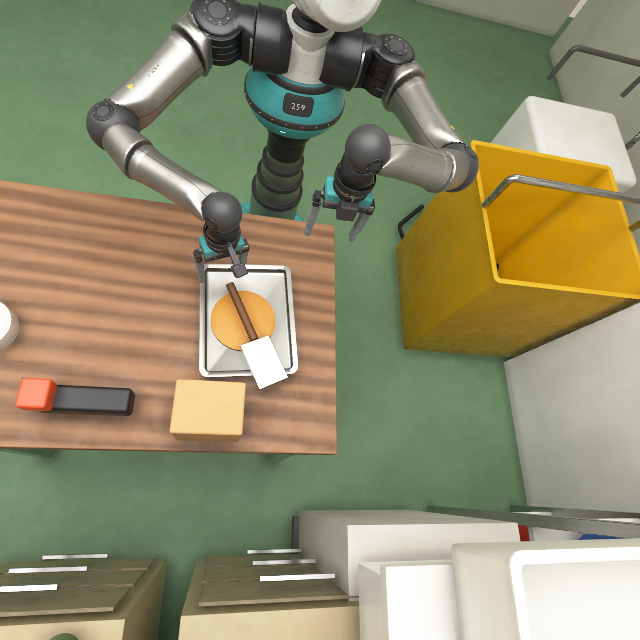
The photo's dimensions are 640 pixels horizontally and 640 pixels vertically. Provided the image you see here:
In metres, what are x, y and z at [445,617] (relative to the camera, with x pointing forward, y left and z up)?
(0.682, -0.205, -0.485)

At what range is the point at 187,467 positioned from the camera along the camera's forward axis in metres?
1.557

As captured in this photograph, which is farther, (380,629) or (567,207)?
(567,207)

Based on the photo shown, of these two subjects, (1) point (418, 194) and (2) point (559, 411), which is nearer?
(2) point (559, 411)

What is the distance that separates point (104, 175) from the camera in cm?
192.0

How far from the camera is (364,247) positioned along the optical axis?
2097 millimetres

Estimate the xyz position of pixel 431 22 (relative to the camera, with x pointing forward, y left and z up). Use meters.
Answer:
(2.915, -0.777, 2.074)

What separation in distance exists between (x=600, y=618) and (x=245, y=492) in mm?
1146

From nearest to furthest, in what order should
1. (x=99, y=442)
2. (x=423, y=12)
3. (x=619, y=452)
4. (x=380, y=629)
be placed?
(x=380, y=629), (x=99, y=442), (x=619, y=452), (x=423, y=12)

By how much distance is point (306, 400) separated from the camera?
37.58 inches

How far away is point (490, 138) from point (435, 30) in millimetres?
952

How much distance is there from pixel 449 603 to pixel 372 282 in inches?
58.70

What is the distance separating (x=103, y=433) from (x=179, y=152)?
1630mm

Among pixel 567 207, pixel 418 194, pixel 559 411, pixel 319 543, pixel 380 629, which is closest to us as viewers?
pixel 380 629

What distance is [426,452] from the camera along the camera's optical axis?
178.2cm

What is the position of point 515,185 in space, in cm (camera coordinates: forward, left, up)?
(169.0, -79.0, 54.3)

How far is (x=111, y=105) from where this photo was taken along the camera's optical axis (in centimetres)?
73.8

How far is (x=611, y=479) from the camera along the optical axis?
1420 millimetres

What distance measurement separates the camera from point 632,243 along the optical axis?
1.480 metres

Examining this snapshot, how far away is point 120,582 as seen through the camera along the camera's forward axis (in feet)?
3.382

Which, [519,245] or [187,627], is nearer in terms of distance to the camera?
[187,627]

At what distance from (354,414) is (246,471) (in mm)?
495

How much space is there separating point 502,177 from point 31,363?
5.452ft
